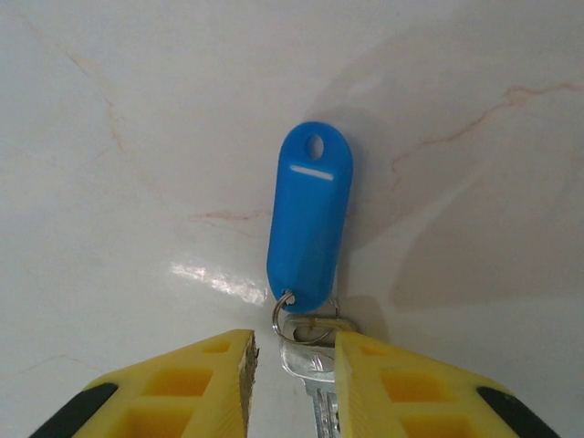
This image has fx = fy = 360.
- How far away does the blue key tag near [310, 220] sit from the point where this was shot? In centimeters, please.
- 8.5 centimeters
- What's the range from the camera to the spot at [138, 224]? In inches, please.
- 4.5 inches
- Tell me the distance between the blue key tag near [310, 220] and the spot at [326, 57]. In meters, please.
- 0.040 meters
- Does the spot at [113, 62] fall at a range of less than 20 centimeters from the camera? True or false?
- True
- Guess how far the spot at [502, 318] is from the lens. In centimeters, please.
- 8.9 centimeters
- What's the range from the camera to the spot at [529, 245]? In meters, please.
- 0.084 meters
